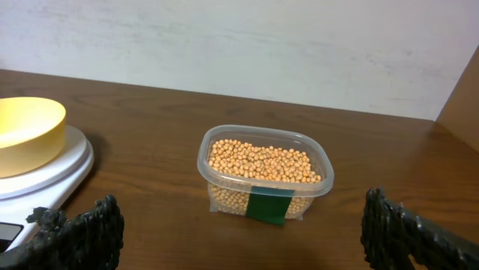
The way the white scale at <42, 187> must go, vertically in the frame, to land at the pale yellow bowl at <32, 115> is up.
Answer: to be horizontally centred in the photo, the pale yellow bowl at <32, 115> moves right.
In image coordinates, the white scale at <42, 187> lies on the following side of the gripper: left.
